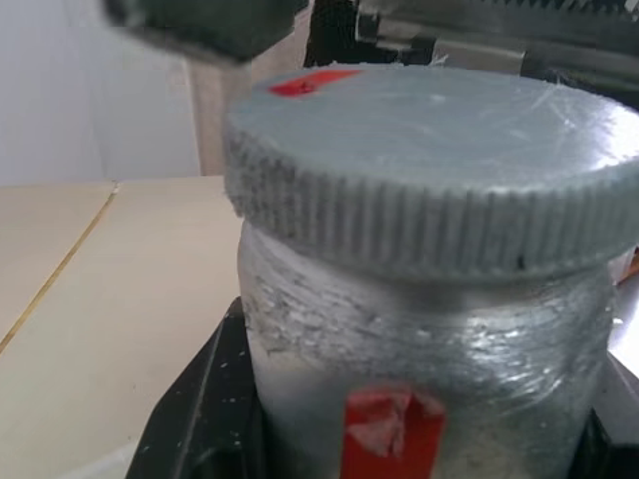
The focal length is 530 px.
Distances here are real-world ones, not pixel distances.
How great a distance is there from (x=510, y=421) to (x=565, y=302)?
1.4 cm

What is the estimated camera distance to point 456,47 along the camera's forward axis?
102 millimetres

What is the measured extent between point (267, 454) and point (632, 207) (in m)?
0.051

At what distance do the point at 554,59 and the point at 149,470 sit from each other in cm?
9.4

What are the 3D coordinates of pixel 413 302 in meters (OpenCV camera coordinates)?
(0.009, 0.006, 0.052)

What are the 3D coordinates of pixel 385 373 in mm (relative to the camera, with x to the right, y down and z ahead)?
(7, 14, 53)

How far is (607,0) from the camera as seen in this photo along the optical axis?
95 mm

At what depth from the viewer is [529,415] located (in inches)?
2.16

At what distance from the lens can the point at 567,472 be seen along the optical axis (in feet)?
0.206

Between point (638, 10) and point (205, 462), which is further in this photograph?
point (638, 10)

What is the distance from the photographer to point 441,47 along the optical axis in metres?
0.103

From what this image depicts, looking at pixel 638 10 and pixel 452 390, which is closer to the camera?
pixel 452 390

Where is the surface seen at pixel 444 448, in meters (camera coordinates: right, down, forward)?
(0.013, 0.022, 0.055)

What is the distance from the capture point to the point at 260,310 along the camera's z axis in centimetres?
6.0

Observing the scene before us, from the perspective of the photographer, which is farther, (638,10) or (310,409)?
(638,10)

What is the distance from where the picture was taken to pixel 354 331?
0.054m

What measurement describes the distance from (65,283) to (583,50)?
43.5cm

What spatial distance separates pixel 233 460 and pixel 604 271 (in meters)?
0.046

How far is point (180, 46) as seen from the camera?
73 millimetres

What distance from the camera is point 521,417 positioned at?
0.055m
